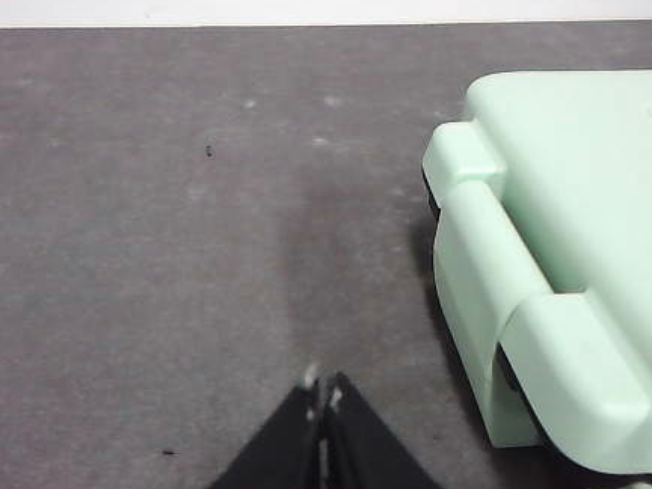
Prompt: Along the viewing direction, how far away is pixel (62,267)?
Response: 341 millimeters

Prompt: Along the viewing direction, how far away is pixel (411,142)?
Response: 466 millimeters

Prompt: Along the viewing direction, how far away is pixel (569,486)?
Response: 242 millimeters

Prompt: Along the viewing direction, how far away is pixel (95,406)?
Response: 268 millimeters

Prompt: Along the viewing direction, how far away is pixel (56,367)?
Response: 285 millimeters

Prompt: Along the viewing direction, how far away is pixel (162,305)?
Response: 318 millimeters

